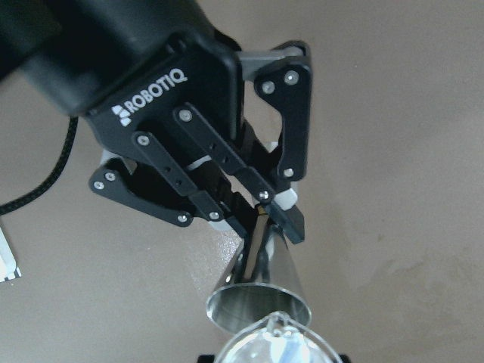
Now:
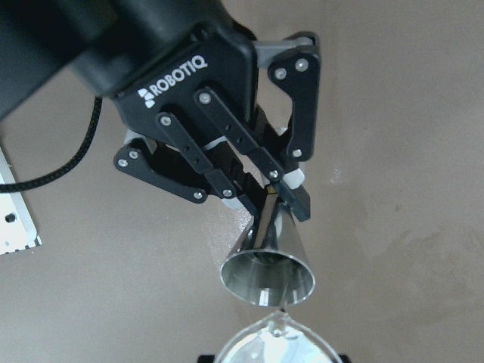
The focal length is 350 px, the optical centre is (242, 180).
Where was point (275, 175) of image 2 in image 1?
moved
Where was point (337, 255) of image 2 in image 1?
[322, 285]
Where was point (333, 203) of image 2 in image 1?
[315, 232]
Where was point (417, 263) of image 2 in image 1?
[402, 293]
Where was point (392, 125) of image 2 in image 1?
[372, 155]
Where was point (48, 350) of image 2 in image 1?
out of view
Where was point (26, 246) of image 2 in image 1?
[6, 278]
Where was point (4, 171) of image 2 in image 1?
out of view
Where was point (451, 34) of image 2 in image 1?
[426, 65]
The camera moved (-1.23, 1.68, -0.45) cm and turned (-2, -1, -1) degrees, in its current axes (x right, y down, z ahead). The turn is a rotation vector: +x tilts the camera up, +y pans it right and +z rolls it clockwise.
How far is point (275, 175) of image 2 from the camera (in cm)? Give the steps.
In image 1: it moved, so can't triangulate
Depth by eye ≈ 17.9 cm
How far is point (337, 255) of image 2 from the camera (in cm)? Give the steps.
In image 1: (322, 285)
Lens distortion: small
With the camera's turn undone = (322, 285) rotated by (2, 1, 1) degrees = (326, 274)
Disparity in y = 274 - 255 = 19 px
Pixels from centre = 274 - 180 = 94 px
Depth = (focal length × move down - pixels from centre × move ahead) / disparity = (350 × 1.68 - 94 × (-0.45)) / 19 = (588 - (-42.3)) / 19 = 630.3 / 19 = 33.2 cm
